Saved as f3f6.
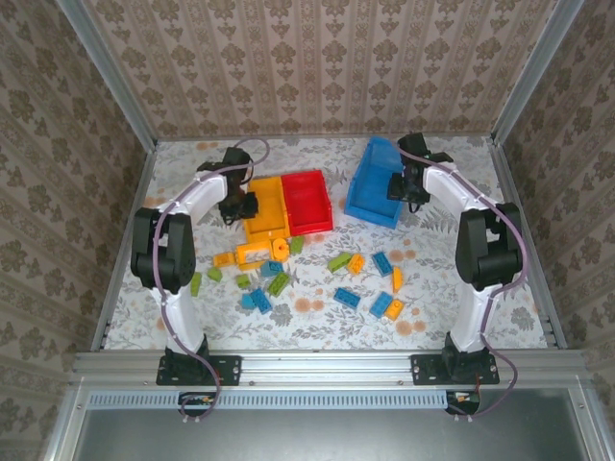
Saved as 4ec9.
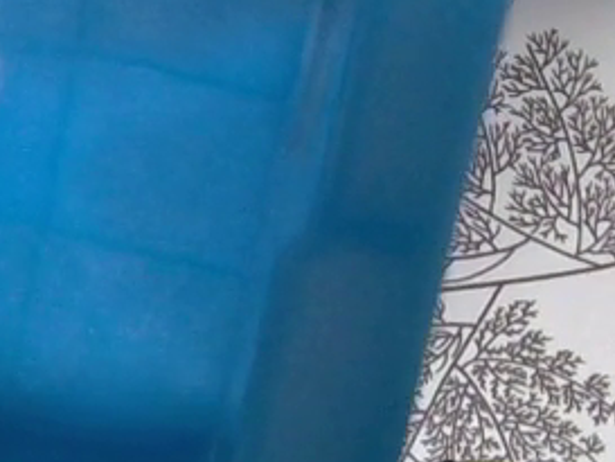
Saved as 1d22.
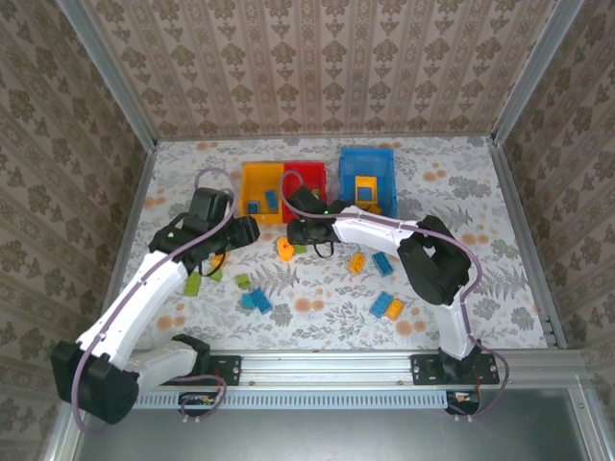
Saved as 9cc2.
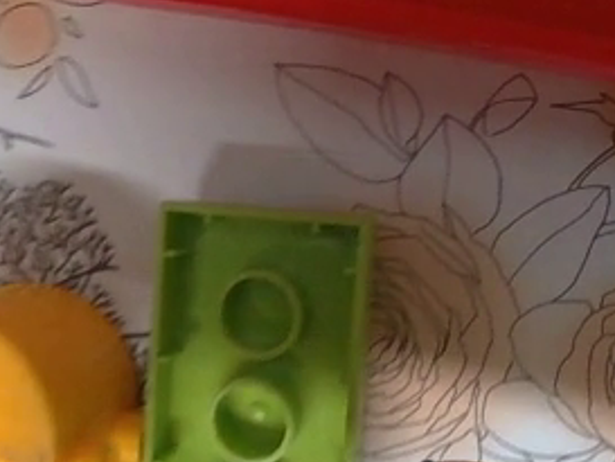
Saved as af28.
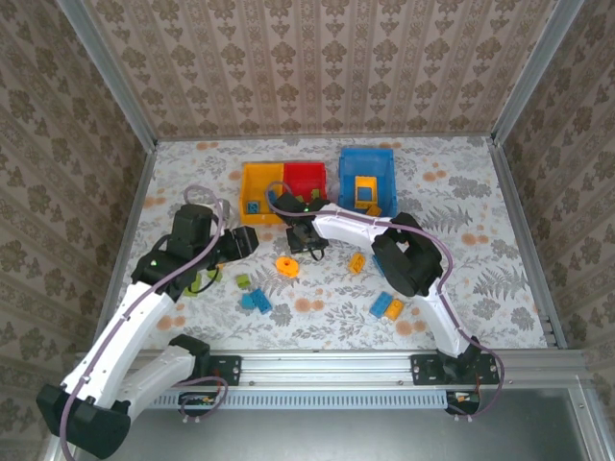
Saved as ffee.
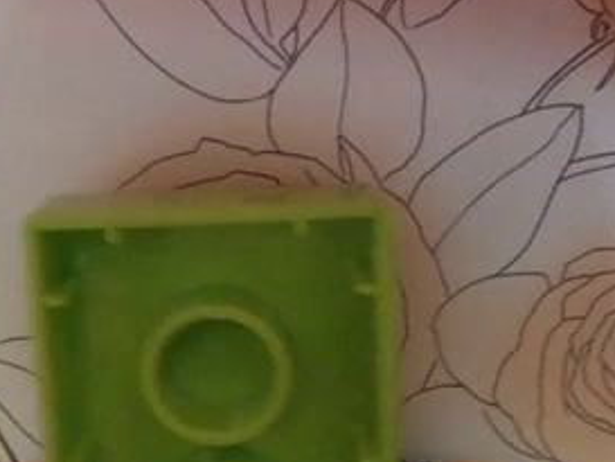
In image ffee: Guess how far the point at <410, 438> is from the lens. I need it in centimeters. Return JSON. {"answer_cm": 9}
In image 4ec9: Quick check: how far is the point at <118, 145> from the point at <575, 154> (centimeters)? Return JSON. {"answer_cm": 9}
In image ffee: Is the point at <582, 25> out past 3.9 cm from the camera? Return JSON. {"answer": true}
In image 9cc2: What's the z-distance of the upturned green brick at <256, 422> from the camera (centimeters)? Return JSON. {"answer_cm": 13}
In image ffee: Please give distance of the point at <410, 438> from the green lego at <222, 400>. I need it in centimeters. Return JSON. {"answer_cm": 2}
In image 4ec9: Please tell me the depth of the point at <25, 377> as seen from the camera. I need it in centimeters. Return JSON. {"answer_cm": 17}
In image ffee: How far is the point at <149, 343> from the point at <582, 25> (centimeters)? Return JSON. {"answer_cm": 5}
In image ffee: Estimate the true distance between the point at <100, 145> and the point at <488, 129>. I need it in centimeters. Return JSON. {"answer_cm": 4}
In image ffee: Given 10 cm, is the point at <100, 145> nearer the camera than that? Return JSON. {"answer": true}
